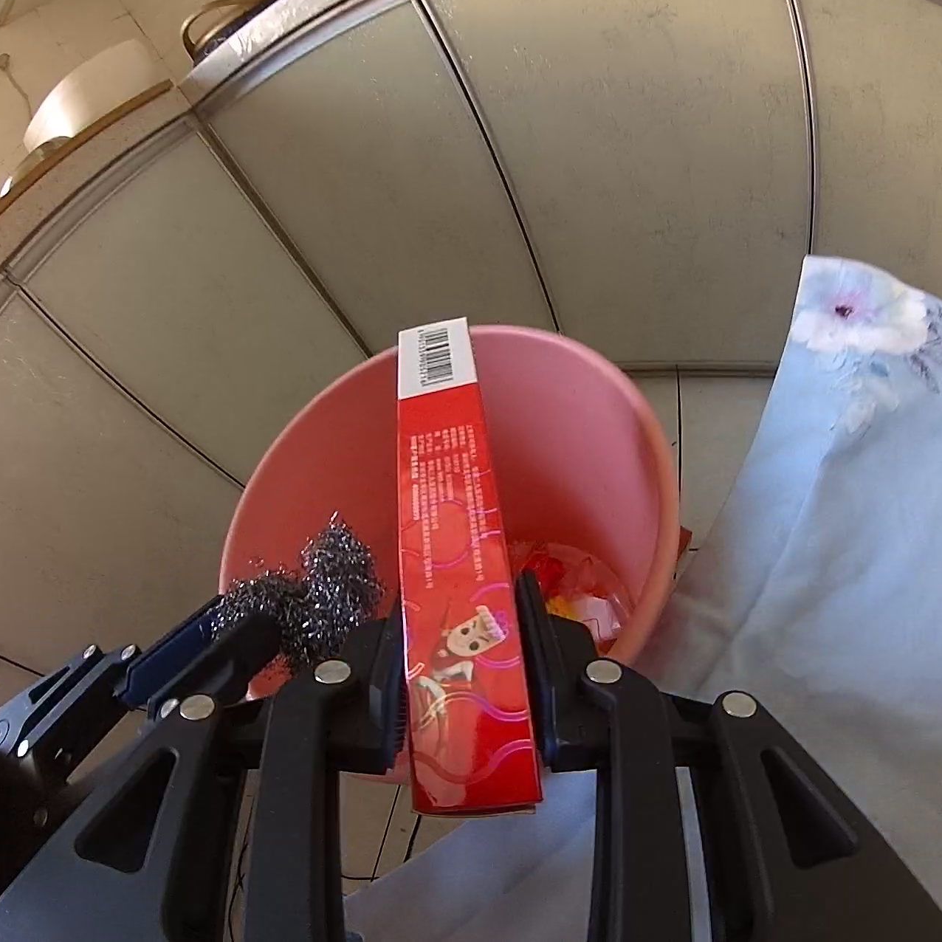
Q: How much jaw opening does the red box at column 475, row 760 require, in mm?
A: Probably around 23 millimetres.
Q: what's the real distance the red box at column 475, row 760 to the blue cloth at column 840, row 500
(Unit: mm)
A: ~152 millimetres
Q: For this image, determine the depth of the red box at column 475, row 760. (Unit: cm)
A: 6.9 centimetres or so.
